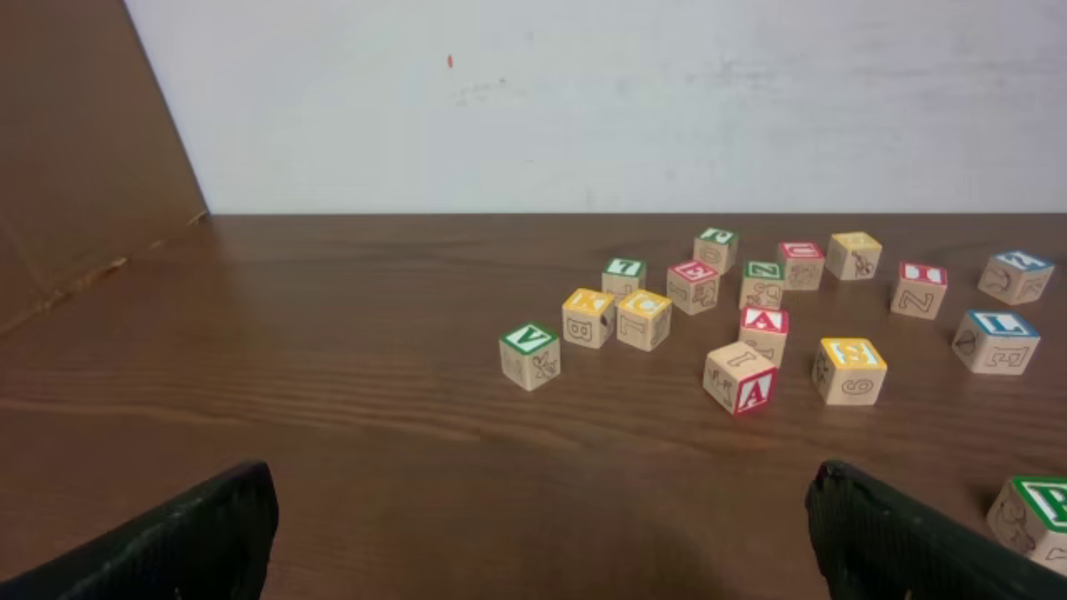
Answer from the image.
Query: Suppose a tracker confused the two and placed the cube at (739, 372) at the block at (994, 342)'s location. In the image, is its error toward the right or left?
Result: right
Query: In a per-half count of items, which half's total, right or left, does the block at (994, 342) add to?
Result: right
